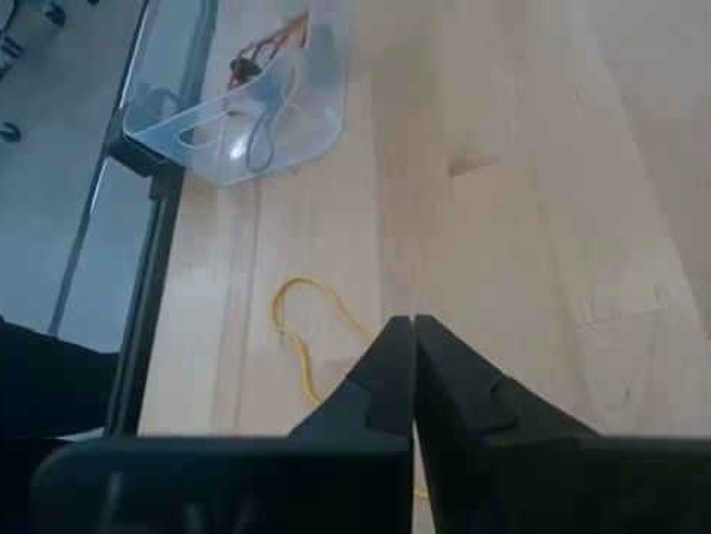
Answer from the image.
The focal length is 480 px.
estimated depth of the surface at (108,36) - 303.9 cm
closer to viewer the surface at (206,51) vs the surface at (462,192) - The surface at (462,192)
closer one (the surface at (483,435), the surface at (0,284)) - The surface at (483,435)
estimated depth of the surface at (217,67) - 47.1 cm
